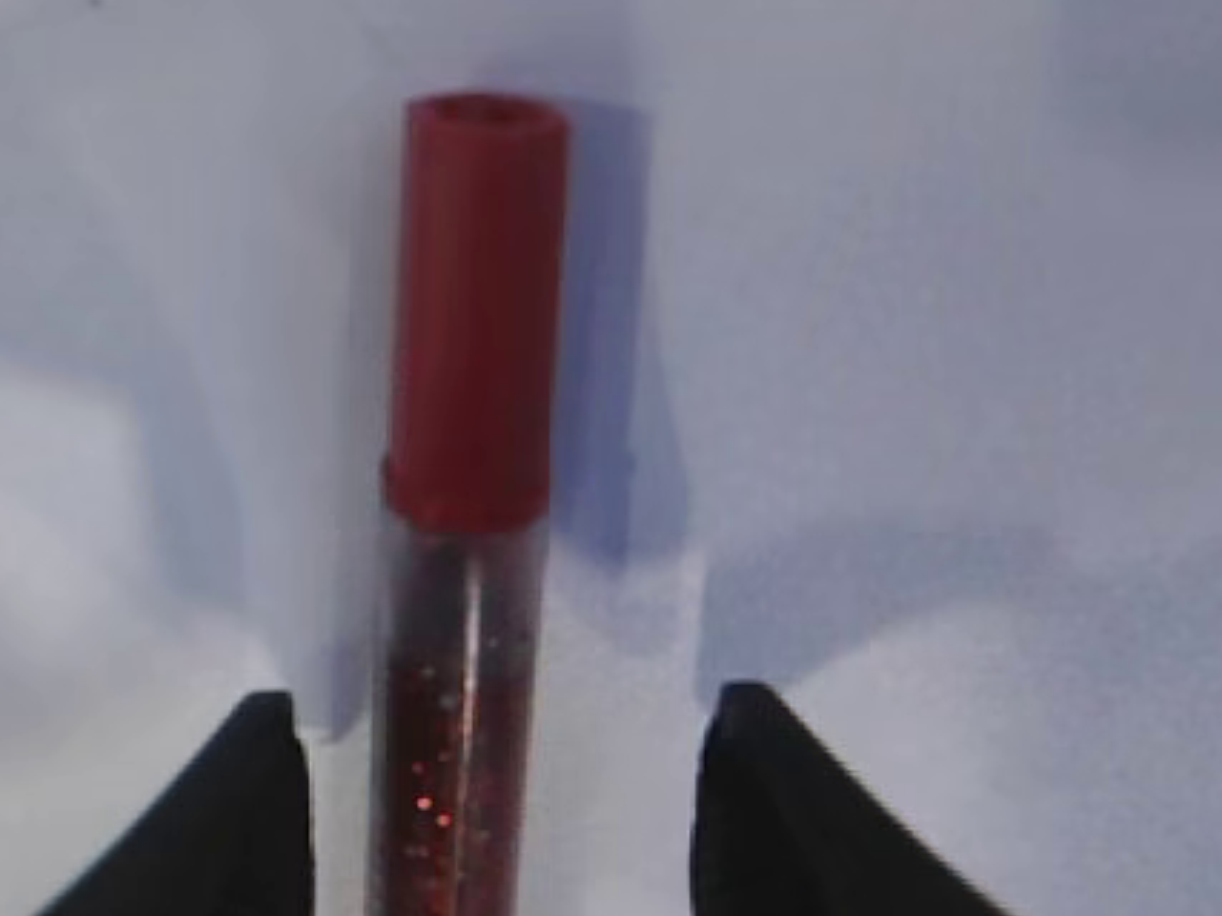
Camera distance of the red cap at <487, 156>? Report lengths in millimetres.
102 millimetres
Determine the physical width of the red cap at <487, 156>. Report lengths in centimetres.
1.2 centimetres
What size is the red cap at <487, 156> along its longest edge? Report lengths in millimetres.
34 millimetres
